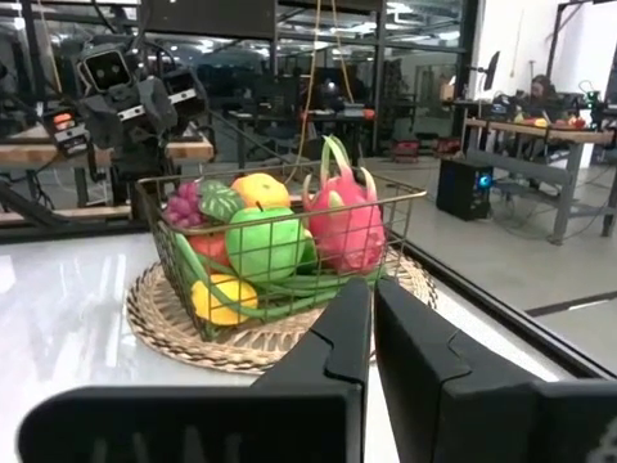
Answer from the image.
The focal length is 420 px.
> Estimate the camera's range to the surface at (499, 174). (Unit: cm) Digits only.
358.1
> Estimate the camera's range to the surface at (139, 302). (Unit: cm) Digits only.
47.9
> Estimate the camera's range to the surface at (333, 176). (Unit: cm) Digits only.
52.7
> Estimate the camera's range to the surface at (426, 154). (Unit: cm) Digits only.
508.9
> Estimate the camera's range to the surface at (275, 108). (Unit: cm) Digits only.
463.7
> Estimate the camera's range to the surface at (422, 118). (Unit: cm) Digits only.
497.3
